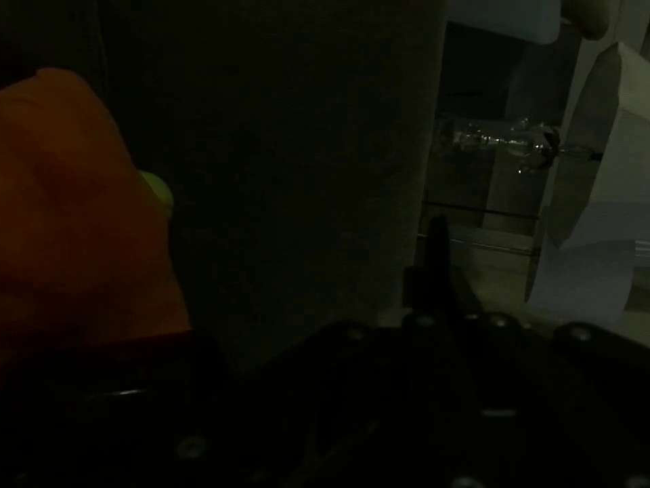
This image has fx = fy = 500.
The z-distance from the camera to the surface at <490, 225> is 1.888 m.
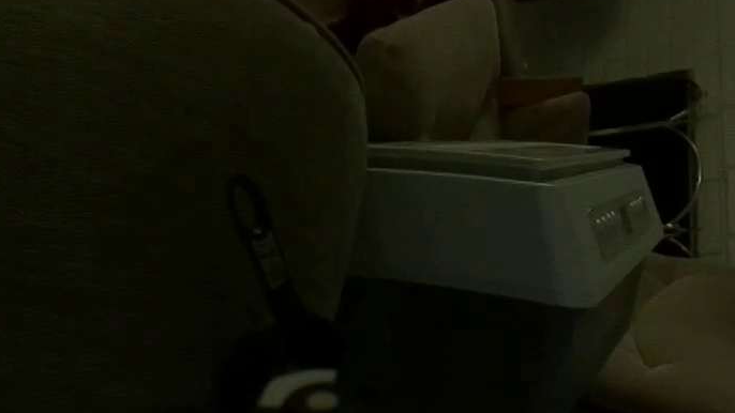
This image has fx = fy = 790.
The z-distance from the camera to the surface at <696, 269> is 1.586 m.
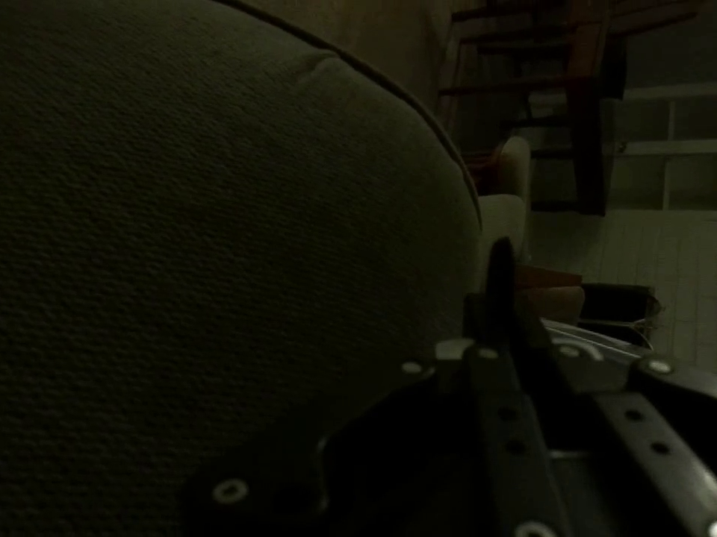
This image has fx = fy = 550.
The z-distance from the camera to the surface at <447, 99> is 2.065 m.
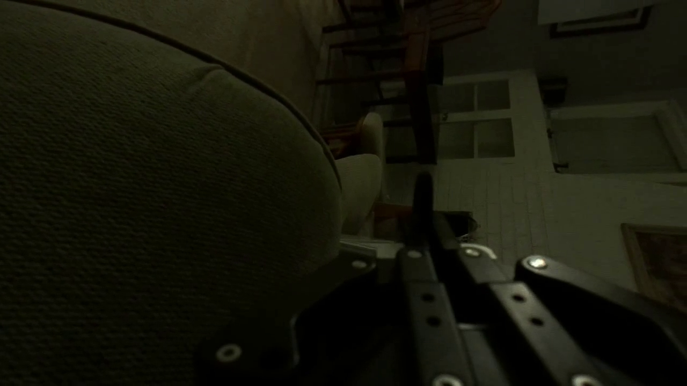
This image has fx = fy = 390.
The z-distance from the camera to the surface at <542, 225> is 2.011 m.
